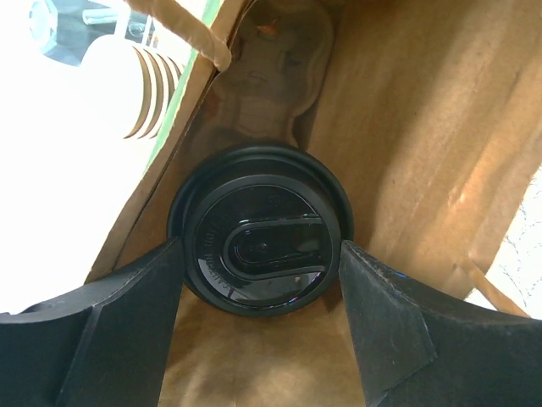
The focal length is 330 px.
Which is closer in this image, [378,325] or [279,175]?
[378,325]

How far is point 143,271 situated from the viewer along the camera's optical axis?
0.101m

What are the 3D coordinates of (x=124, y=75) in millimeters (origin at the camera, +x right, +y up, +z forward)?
(-118, 109, 276)

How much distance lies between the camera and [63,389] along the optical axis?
0.064m

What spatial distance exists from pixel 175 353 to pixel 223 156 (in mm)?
88

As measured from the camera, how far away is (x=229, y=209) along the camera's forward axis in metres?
0.138

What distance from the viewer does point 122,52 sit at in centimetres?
27.3

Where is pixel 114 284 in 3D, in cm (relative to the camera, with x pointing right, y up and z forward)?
(-4.1, -2.2, 9.1)

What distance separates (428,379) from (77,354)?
71 mm

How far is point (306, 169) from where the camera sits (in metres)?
0.143

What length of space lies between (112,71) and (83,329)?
10.82 inches

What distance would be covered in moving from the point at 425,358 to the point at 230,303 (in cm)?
9.9

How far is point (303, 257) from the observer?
147mm

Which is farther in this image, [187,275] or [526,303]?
[526,303]

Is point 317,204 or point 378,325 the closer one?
point 378,325

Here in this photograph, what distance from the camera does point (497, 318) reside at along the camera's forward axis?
0.063m

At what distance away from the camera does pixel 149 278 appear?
10.3cm

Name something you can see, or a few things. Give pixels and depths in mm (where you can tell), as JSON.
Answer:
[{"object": "takeout coffee", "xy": [258, 254], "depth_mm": 148}, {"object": "paper bag", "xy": [423, 119]}]
